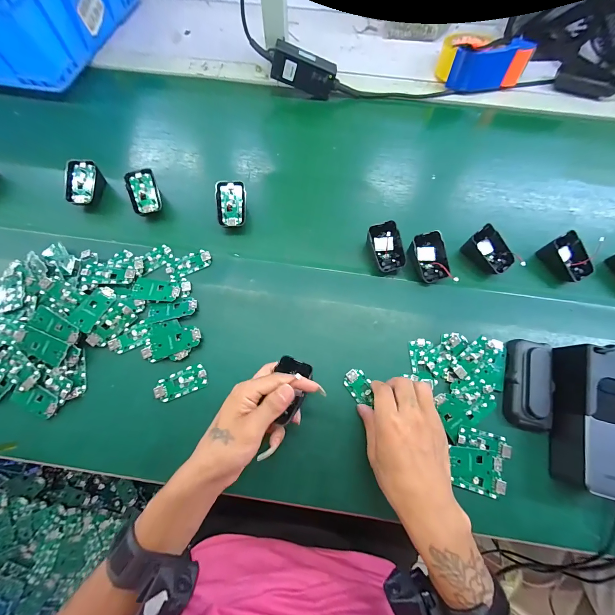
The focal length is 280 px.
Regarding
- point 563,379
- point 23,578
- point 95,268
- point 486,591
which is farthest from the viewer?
point 23,578

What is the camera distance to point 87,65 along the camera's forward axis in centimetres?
58.4

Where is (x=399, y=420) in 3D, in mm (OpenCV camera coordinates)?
(89, 110, 274)

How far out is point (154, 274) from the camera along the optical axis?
40.5 centimetres

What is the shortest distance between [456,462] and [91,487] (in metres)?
0.747

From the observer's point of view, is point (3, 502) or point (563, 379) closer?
point (563, 379)

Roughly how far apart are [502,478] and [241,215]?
48.3 cm

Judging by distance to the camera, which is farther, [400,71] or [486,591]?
[400,71]

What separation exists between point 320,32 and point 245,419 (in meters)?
0.835

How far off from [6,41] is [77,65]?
10.3cm

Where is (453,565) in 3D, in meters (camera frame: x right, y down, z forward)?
(0.124, 0.220, 0.241)

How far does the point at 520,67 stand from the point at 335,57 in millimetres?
365

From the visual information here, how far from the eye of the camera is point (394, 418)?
27.6cm

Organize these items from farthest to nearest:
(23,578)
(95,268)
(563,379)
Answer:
(23,578) > (95,268) > (563,379)

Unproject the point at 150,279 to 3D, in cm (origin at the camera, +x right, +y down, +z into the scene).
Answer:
(-22.2, -4.0, 40.0)

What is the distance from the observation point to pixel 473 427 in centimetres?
34.1

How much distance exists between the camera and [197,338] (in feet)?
1.209

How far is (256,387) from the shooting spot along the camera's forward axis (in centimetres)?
29.0

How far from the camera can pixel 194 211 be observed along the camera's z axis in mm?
470

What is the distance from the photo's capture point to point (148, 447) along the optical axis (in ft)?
1.097

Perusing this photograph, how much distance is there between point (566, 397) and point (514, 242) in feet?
0.781

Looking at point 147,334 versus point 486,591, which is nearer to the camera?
point 486,591

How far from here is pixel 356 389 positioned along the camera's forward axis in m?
0.359
